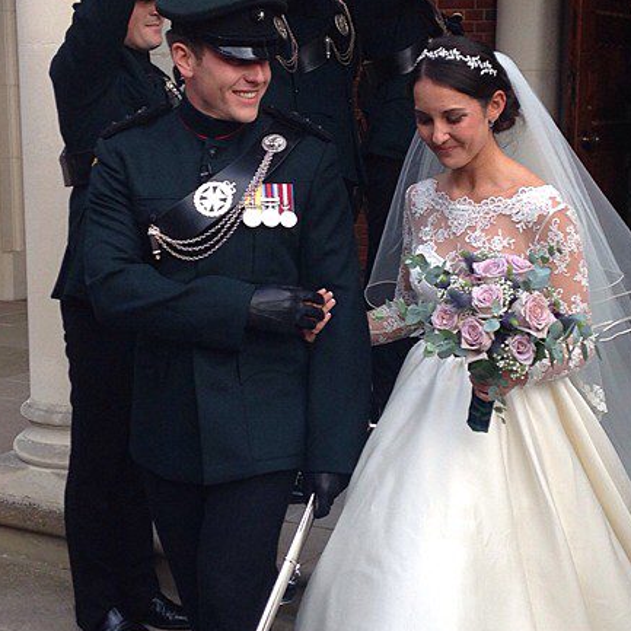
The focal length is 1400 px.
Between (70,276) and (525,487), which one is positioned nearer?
(525,487)

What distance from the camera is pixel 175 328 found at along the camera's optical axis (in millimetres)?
3109

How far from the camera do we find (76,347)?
4090 millimetres

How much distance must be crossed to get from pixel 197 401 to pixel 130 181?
0.54 meters

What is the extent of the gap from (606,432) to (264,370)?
61.1 inches

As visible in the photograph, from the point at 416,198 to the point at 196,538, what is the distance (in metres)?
1.12

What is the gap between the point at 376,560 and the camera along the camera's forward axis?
316 cm

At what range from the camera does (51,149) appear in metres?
4.77

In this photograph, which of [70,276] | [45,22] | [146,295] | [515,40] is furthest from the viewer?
[515,40]

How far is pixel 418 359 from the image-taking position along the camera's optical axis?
3.61 meters

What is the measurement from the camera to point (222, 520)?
10.4ft

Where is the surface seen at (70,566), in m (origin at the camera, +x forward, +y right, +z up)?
(4.55, -0.79, -0.81)

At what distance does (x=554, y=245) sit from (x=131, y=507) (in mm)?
1600

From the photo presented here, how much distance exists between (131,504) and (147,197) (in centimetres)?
131

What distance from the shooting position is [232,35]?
10.2 ft

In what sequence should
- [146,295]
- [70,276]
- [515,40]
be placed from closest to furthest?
[146,295]
[70,276]
[515,40]

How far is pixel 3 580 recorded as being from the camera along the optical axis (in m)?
4.81

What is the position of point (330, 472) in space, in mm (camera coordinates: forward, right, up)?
(3168, 33, -357)

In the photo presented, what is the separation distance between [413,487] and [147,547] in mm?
1315

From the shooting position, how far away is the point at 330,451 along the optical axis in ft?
10.4

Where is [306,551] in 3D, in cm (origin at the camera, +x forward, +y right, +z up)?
(451, -3, -76)

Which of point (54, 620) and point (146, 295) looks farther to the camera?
point (54, 620)

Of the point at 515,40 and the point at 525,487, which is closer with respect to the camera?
the point at 525,487
